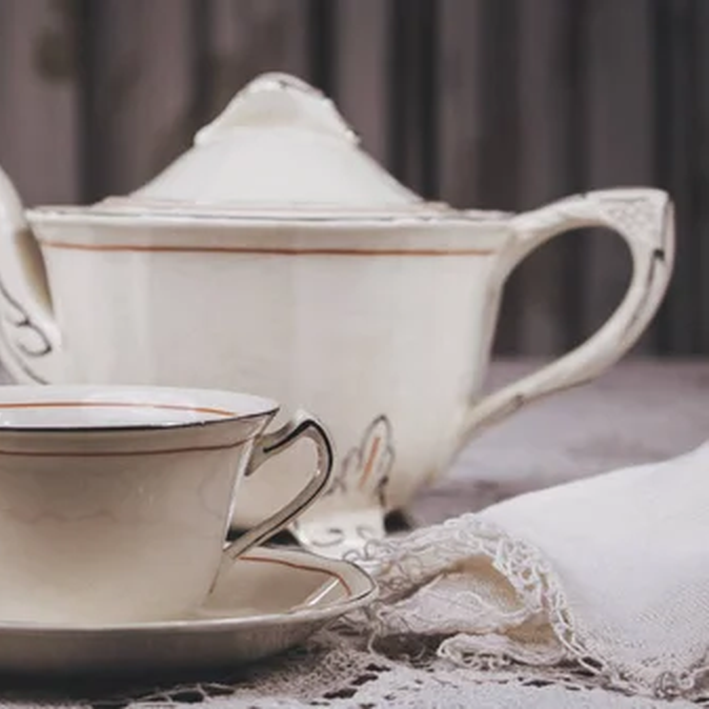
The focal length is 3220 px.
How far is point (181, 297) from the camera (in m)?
0.98
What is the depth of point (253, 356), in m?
0.98
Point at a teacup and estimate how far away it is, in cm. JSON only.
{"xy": [83, 495], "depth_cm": 79.8}
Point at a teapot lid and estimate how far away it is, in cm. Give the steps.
Position in the image: (274, 163)
Edge pixels: (93, 209), (447, 209)
Apparent span = 447 - 93 = 354 px
Physical span ≈ 11.3 cm
Distance = focal length * physical span / apparent span = 3220 * 11.3 / 354 = 102.8 cm
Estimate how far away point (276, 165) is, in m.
1.02
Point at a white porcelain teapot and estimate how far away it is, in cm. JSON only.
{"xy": [289, 295], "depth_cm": 97.5}
